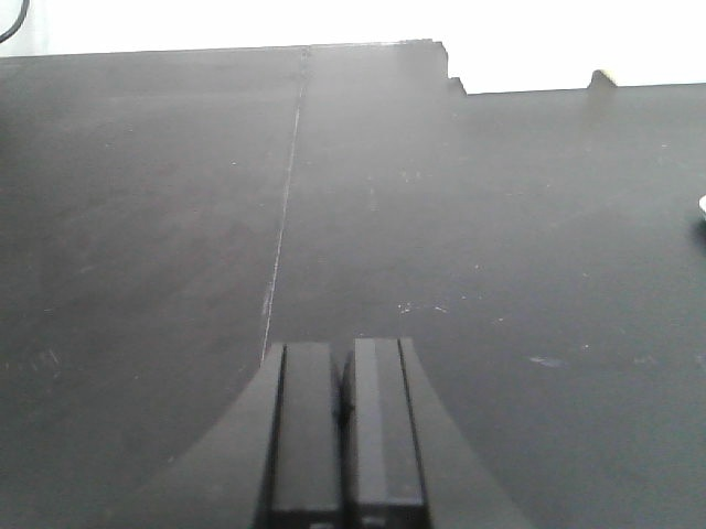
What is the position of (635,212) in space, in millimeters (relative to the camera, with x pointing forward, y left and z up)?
(392, -211, 21)

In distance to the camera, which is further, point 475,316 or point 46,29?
point 46,29

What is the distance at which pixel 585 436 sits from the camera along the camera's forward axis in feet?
0.830

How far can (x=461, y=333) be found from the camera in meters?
0.306

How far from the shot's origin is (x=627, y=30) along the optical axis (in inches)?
21.58

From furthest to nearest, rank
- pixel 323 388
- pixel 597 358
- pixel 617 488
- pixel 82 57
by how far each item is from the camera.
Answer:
1. pixel 82 57
2. pixel 597 358
3. pixel 617 488
4. pixel 323 388

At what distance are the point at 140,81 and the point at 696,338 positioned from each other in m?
0.611

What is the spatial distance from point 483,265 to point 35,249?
309mm

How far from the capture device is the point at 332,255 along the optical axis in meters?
0.368

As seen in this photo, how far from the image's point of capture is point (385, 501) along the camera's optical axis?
0.071 m

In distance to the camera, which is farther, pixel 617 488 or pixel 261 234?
pixel 261 234

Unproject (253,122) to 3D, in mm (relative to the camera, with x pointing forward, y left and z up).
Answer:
(548, 88, 119)

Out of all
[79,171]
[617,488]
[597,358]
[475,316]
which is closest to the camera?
[617,488]

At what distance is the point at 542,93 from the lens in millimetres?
570

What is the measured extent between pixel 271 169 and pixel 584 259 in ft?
0.840

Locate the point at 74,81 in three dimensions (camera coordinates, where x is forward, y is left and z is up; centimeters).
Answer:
(66.2, 32.1, 19.4)

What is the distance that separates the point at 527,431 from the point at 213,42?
66.8cm

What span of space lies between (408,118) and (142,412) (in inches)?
14.79

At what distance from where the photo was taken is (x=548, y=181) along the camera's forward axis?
0.432 metres

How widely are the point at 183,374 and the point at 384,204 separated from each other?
0.198 meters

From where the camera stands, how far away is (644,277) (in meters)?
0.337

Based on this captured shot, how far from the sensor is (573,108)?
538 millimetres

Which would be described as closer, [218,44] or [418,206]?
[418,206]
